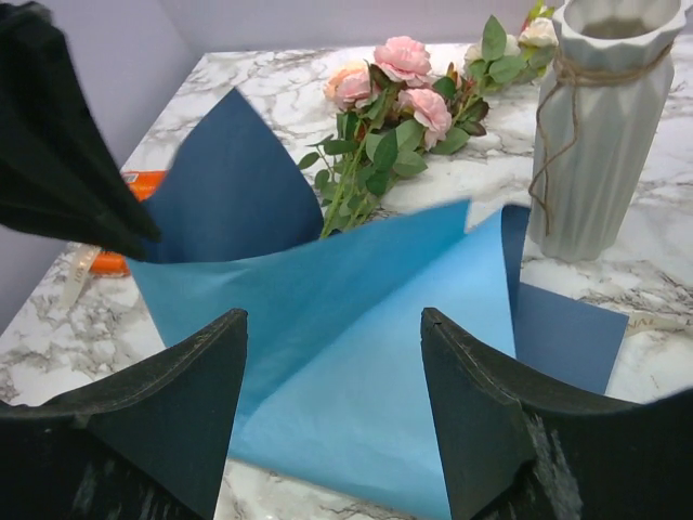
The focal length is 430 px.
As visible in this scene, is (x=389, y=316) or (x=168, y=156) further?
(x=168, y=156)

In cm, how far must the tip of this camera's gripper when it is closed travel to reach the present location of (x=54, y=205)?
17.1

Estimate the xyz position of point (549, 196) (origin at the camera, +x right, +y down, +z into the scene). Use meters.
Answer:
(0.169, -0.055, 0.356)

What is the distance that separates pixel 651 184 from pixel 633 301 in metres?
0.139

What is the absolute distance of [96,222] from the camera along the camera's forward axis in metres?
0.229

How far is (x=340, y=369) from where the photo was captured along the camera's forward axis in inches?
15.23

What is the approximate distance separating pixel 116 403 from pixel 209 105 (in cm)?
79.3

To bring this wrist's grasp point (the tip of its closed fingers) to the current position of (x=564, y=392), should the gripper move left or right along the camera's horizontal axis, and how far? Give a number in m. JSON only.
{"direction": "right", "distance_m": 0.044}

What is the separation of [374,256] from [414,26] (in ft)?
1.545

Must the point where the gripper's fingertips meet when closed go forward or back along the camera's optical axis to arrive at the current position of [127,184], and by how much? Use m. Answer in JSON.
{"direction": "forward", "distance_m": 0.098}

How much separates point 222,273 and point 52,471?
0.276 m

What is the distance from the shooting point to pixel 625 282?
0.401 metres

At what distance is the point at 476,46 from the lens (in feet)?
1.848

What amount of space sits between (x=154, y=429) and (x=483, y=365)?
67mm

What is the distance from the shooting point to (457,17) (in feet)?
2.037

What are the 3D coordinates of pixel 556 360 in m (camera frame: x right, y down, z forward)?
(0.187, 0.089, 0.383)

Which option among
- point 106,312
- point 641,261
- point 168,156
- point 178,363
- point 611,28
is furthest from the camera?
point 168,156

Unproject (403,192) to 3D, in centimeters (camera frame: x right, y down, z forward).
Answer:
(6.8, -8.8, 53.6)

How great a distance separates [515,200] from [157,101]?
714 millimetres

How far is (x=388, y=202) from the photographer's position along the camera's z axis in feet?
1.756

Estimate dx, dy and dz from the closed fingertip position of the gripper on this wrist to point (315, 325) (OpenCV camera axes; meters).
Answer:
(-0.025, 0.038, 0.243)

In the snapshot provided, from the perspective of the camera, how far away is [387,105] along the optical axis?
0.531m

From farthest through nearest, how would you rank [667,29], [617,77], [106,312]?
[106,312], [617,77], [667,29]

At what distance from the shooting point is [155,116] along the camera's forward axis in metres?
0.837

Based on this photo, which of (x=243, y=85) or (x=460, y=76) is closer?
(x=460, y=76)

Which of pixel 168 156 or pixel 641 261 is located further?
pixel 168 156

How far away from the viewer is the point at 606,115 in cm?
27.1
